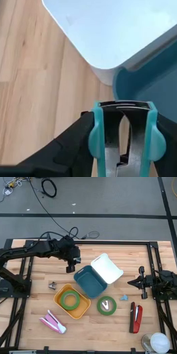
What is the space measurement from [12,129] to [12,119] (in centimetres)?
1.5

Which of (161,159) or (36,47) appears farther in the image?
(36,47)

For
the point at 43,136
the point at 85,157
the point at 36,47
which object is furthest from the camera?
the point at 36,47

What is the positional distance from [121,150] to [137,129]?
0.042 ft

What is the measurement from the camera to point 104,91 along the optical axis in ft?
0.983

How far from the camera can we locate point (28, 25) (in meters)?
0.358

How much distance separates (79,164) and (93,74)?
0.806ft

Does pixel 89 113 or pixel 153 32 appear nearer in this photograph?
pixel 89 113

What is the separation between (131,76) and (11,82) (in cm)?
18.2

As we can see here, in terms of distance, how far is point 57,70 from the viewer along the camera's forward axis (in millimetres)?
323

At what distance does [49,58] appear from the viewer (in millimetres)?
332

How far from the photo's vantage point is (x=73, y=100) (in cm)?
30.4

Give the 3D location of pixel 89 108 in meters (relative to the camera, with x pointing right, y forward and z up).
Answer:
(0.001, 0.297, -0.026)

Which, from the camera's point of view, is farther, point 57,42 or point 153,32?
point 57,42

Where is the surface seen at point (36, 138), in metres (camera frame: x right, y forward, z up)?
(-0.069, 0.297, -0.066)

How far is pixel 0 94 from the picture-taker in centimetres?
32.7

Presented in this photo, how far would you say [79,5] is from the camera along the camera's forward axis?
31.5 centimetres

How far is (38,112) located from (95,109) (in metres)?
0.224

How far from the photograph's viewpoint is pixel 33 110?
310mm

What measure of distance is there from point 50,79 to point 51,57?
0.110 feet

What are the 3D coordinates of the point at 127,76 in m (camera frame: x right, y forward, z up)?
(0.043, 0.238, 0.013)

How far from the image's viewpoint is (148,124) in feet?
0.314

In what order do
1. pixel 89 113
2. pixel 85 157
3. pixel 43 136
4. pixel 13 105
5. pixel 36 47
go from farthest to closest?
pixel 36 47, pixel 13 105, pixel 43 136, pixel 89 113, pixel 85 157
